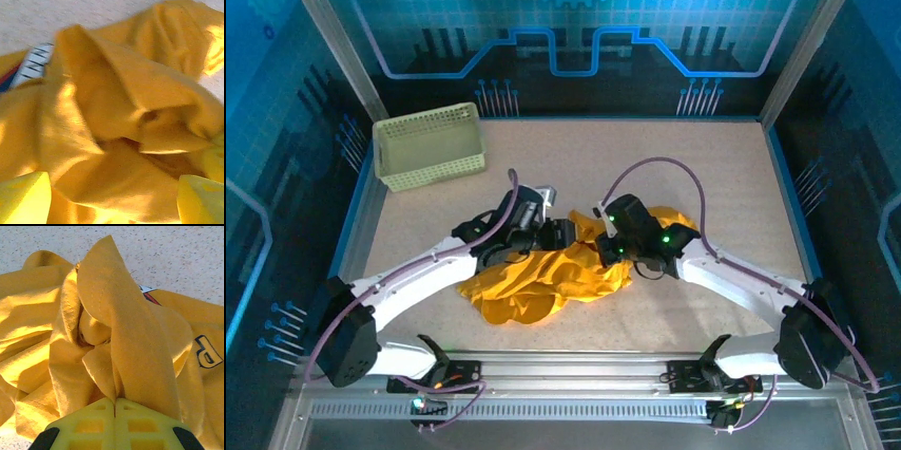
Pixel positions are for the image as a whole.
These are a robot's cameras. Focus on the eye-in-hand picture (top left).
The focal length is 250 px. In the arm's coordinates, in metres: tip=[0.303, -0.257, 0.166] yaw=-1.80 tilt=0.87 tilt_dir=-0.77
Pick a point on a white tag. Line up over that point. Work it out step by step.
White tag: at (34, 62)
Where the gripper would land: (52, 175)
Gap right in the picture ≈ -0.005 m
Gap up in the picture ≈ 0.095 m
Picture right, in the arm's axes = (cos(yaw), sin(yaw)) = (cos(-1.80), sin(-1.80)) = (-0.227, -0.974)
Picture up, in the arm's axes = (-sin(yaw), cos(yaw)) = (0.974, -0.227)
Move = gap right × picture right + gap up × picture up = -0.005 × (-0.227, -0.974) + 0.095 × (0.974, -0.227) = (0.094, -0.017) m
Target = tip + move = (0.303, -0.257) + (0.094, -0.017) = (0.397, -0.274) m
Length of the move = √(0.094² + (-0.017)²) = 0.096 m
Already lined up (within 0.02 m)? 0.096 ≥ 0.02, so no
